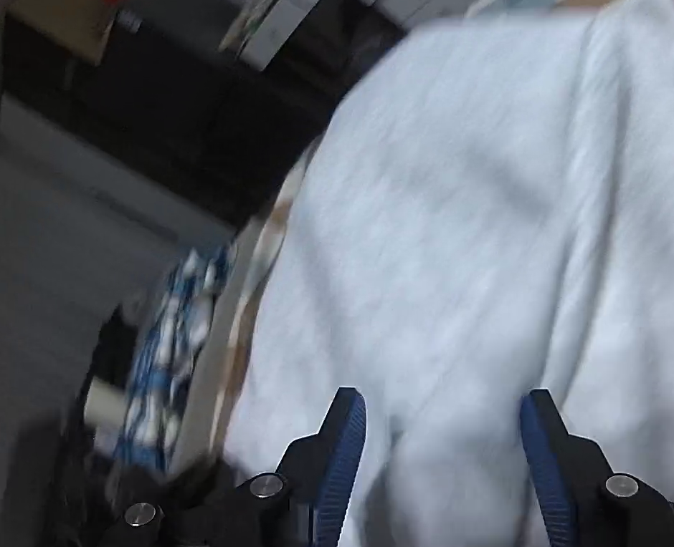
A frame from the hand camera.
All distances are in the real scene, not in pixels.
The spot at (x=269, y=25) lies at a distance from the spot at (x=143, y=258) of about 226 cm.
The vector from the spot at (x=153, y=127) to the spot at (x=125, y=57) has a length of 51 cm.
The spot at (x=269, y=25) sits 167 cm from the camera.
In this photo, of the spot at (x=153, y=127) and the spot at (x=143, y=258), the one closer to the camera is the spot at (x=153, y=127).
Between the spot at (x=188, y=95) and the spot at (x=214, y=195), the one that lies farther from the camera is the spot at (x=214, y=195).
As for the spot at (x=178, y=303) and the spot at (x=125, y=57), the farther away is the spot at (x=125, y=57).
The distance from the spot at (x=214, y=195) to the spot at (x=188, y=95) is 86 cm.
